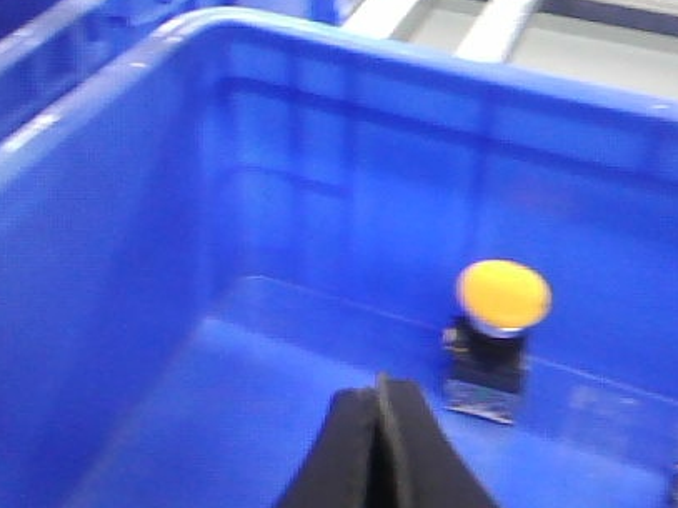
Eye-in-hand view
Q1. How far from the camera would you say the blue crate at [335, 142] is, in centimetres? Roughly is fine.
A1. 39 centimetres

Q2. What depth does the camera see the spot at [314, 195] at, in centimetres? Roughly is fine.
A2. 42 centimetres

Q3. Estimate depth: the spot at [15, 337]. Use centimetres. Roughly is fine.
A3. 30 centimetres

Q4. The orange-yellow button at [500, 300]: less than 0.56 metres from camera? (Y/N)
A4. Y

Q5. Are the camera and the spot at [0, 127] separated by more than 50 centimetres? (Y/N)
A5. N

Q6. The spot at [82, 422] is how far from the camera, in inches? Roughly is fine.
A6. 14 inches

